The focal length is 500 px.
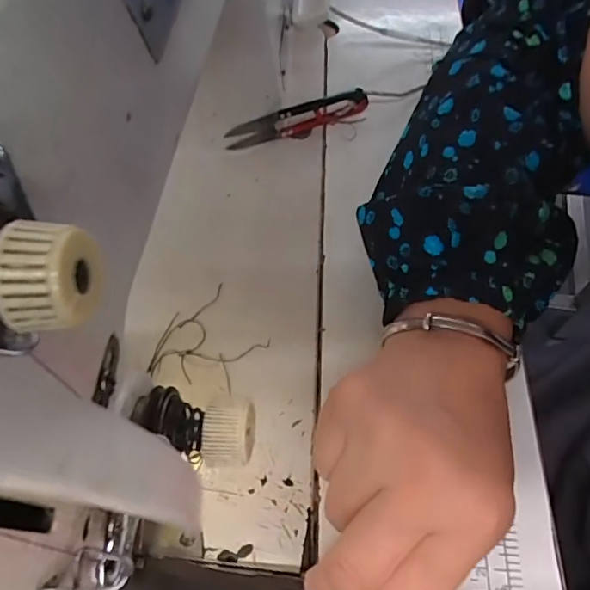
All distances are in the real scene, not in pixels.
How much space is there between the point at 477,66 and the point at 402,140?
0.190 ft

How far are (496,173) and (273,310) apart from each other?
5.62 inches

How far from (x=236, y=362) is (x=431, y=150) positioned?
161 millimetres

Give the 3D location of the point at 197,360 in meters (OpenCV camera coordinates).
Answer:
(-0.056, 0.038, 0.288)

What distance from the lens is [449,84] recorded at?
0.955 feet

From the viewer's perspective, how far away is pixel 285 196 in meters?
0.34

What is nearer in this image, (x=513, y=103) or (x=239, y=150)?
(x=513, y=103)

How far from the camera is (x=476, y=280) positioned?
22.9 centimetres

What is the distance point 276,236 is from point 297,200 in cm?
3.2

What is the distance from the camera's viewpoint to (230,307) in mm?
301

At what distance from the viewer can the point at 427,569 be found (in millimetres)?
172

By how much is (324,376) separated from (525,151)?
0.16 m

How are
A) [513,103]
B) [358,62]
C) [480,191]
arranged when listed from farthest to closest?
[358,62] > [513,103] > [480,191]

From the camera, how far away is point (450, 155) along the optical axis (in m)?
0.26

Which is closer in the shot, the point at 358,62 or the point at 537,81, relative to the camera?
the point at 537,81

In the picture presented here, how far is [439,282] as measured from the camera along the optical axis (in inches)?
9.17

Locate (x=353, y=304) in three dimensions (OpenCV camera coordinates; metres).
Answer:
(0.035, 0.005, 0.294)

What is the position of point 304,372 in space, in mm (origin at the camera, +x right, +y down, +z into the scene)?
(6, 44, 280)

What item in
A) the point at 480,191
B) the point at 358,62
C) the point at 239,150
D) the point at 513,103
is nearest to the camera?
the point at 480,191

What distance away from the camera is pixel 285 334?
291 millimetres

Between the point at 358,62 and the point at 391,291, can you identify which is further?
the point at 358,62

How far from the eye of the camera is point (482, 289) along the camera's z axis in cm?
22.8

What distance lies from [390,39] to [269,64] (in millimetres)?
128
